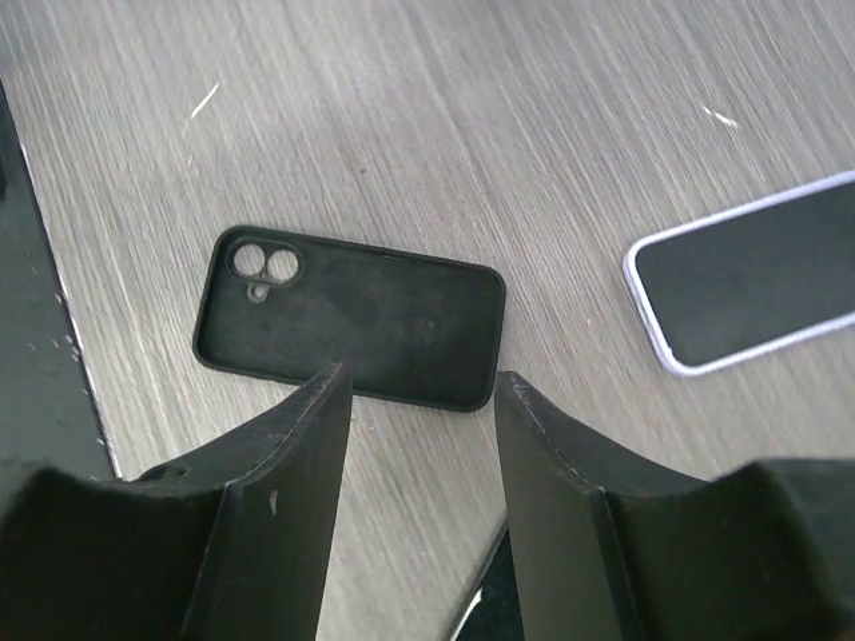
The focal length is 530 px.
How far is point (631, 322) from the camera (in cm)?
27.7
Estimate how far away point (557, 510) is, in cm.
7.6
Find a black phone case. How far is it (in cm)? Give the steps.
Pixel: (410, 321)
Endpoints: (205, 293), (499, 343)
Apparent size = sqrt((499 - 205)**2 + (343 - 293)**2) = 298 px
Actual size ~ 15.3 cm
Depth = focal length * actual size / apparent size = 530 * 15.3 / 298 = 27.2 cm
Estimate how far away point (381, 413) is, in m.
0.264
